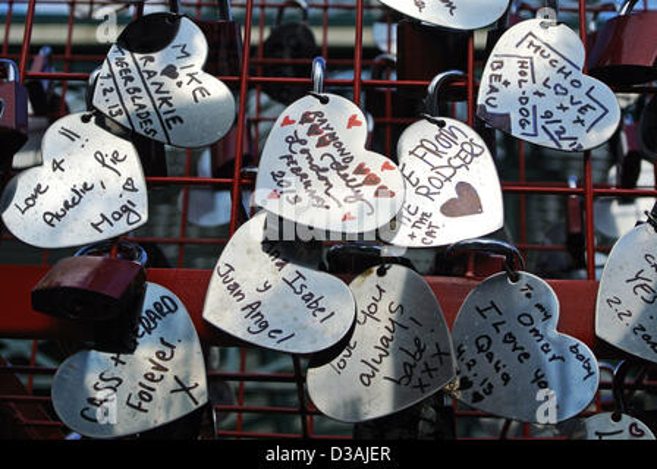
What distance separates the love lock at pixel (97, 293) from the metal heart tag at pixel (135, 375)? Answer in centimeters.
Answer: 3.9 cm
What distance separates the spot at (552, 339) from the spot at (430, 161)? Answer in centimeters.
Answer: 8.6 cm
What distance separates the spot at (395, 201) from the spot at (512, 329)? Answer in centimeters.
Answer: 6.8 cm
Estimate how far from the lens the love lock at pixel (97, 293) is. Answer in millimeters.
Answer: 508 mm
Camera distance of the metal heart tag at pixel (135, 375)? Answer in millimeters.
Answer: 527 mm
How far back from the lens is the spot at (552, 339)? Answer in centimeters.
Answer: 53.0 cm
